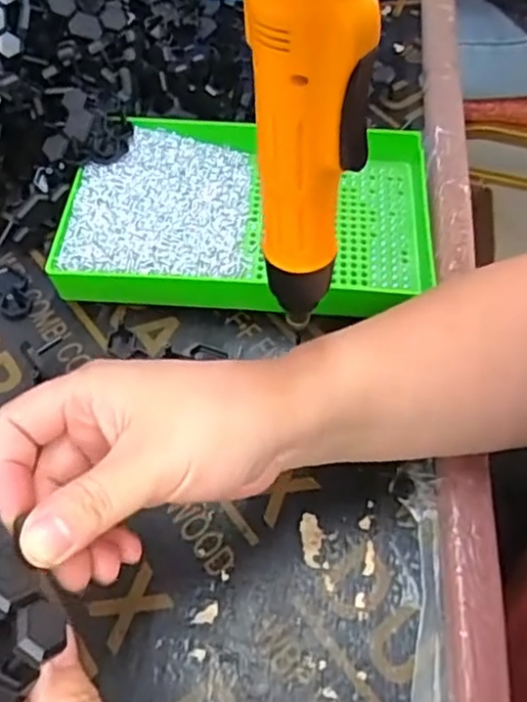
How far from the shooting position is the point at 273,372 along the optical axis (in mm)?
311

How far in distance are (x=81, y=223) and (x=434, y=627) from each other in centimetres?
31.6

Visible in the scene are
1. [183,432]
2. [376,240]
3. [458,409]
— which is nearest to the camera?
[183,432]

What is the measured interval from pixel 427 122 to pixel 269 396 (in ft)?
1.183

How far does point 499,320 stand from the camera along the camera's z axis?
0.363m

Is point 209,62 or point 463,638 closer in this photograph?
point 463,638

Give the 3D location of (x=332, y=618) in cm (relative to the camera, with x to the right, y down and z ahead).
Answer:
(3.5, 13.4, 37.0)

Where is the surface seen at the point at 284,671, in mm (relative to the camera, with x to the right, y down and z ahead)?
(10, 154, 358)

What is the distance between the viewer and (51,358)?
443 millimetres

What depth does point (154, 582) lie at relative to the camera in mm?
380

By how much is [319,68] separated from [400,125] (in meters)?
0.369

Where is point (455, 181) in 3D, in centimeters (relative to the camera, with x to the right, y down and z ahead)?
(14.5, -12.9, 51.3)

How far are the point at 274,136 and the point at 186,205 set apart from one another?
23.6 centimetres

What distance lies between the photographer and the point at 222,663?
36.0 centimetres

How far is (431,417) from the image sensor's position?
0.340m

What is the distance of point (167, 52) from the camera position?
511 mm

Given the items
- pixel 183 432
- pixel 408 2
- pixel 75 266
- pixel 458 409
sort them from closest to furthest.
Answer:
1. pixel 183 432
2. pixel 458 409
3. pixel 75 266
4. pixel 408 2

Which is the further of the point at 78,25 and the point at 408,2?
the point at 408,2

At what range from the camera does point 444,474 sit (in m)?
0.401

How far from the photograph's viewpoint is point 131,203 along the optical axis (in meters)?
0.467

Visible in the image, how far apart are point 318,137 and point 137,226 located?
24.3 centimetres

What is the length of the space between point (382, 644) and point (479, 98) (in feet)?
2.888

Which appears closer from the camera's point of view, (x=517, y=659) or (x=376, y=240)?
(x=517, y=659)
